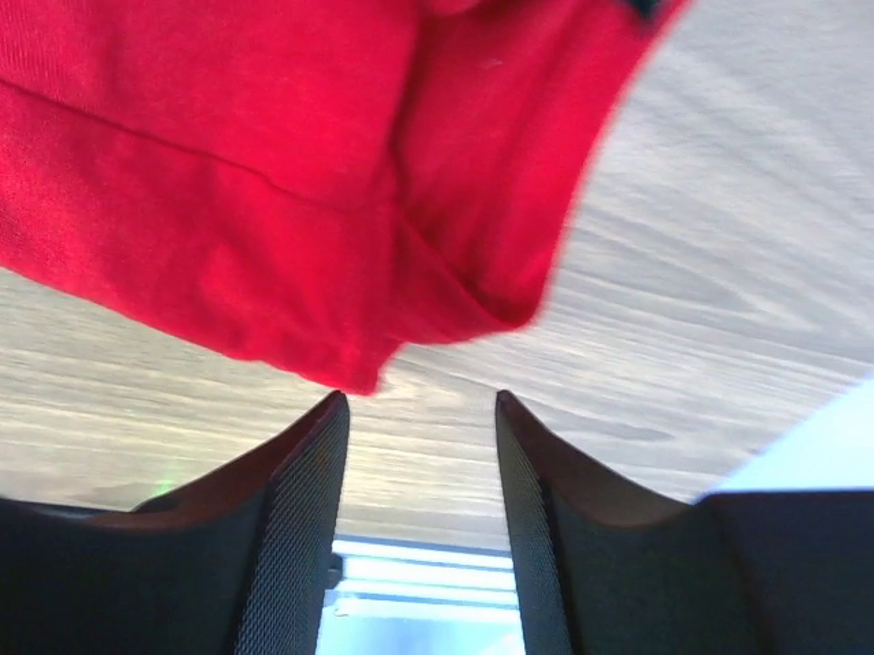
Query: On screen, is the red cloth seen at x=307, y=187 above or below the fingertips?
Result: Above
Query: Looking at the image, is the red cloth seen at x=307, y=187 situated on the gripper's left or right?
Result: Left
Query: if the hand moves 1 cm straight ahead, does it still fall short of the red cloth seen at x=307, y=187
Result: Yes
